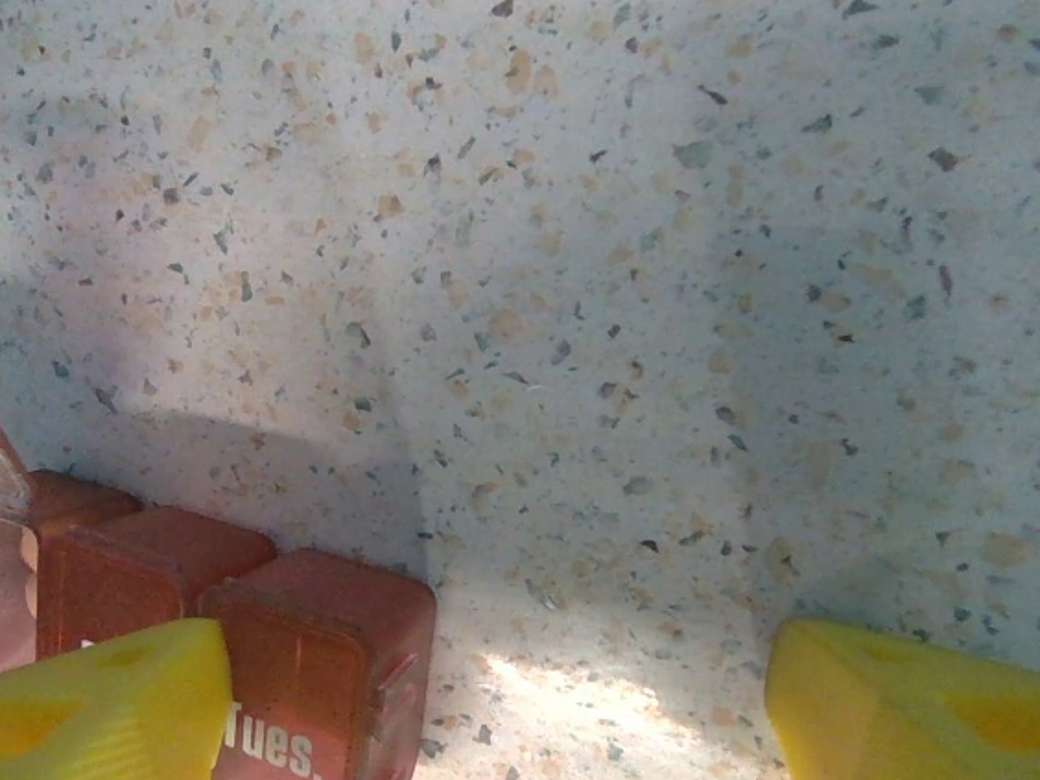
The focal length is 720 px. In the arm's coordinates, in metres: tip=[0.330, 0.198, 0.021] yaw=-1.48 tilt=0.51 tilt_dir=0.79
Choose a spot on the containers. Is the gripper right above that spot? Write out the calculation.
Containers: at (314, 655)
Going straight down, the gripper lands at: (527, 621)
Offset right in the image ≈ -0.021 m
Offset up in the image ≈ 0.002 m
Image right, in the arm's axes = (cos(yaw), sin(yaw)) = (cos(-1.48), sin(-1.48)) = (0.091, -0.996)
Image up, in the arm's axes = (-sin(yaw), cos(yaw)) = (0.996, 0.091)
Move = offset right · image right + offset up · image up = -0.021 · (0.091, -0.996) + 0.002 · (0.996, 0.091) = (0.000, 0.021) m
Goal = tip + move = (0.330, 0.198) + (0.000, 0.021) = (0.330, 0.219) m
Length of the move = √(0.000² + 0.021²) = 0.021 m
Lined up (within 0.02 m)? 0.021 ≥ 0.02, so no
